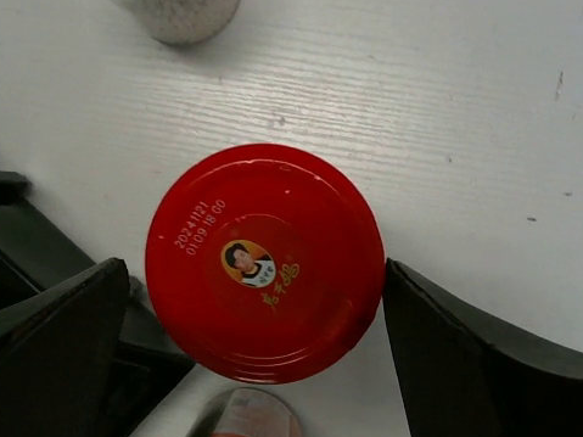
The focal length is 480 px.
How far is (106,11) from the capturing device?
26.2 cm

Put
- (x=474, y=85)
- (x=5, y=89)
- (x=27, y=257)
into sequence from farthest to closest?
(x=5, y=89) → (x=474, y=85) → (x=27, y=257)

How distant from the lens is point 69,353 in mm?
106

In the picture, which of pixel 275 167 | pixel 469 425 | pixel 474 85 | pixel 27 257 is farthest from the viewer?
pixel 474 85

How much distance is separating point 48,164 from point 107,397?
136mm

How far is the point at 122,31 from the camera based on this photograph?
0.860ft

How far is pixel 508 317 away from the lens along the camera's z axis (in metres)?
0.253

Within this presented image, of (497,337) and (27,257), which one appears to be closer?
(497,337)

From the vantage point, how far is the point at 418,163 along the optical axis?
25.3cm

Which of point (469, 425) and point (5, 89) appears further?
point (5, 89)

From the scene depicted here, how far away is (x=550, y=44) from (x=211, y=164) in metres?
0.207

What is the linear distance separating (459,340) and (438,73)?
0.632 feet

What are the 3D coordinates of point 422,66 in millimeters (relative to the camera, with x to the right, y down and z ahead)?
(68, -79, 250)

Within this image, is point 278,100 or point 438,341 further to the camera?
point 278,100

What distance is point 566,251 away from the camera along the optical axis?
0.249 metres

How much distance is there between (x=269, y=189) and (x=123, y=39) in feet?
0.615

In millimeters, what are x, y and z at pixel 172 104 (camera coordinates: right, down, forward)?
(-66, -64, 262)

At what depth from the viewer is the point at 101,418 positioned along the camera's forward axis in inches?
9.10

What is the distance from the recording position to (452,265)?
0.834ft

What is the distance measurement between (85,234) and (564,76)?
27.1cm

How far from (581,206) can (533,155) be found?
36mm

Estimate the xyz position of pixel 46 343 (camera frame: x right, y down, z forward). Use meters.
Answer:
(-0.050, 0.026, 0.096)

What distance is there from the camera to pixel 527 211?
0.250m
